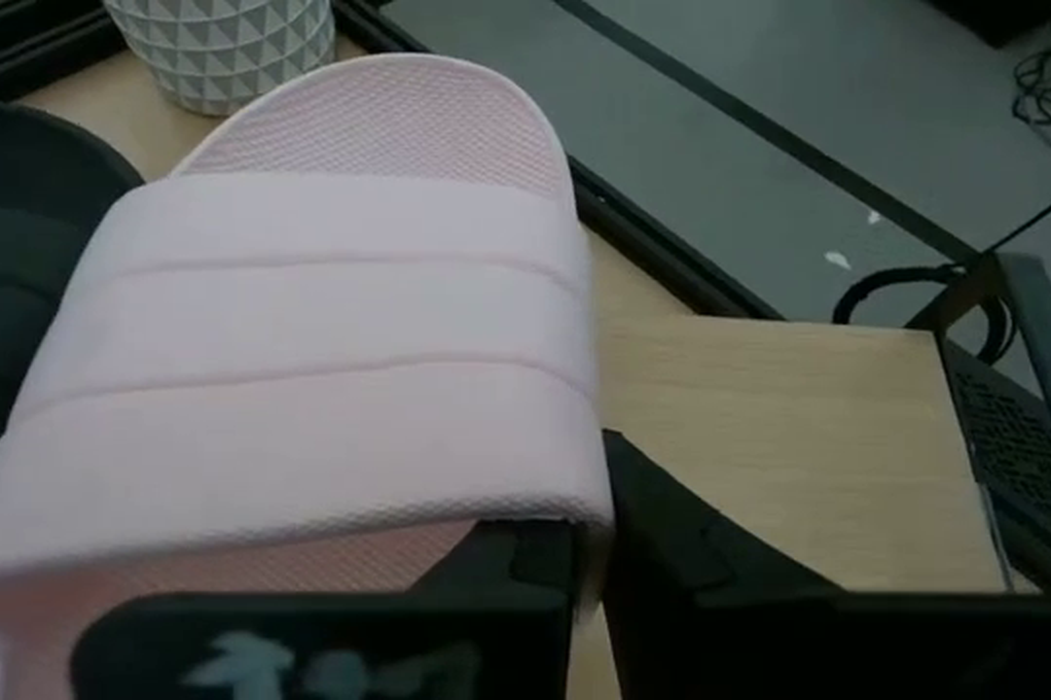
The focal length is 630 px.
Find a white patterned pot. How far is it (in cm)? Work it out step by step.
Pixel: (222, 49)
Edge pixels: (141, 57), (331, 57)
Size in the image = 331 − 141 = 190 px
Physical size ≈ 11.4 cm
Depth = focal length × physical size / size in the image = 630 × 11.4 / 190 = 37.8 cm
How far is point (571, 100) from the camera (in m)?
1.676
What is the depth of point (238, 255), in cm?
10.1
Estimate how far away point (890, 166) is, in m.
1.581
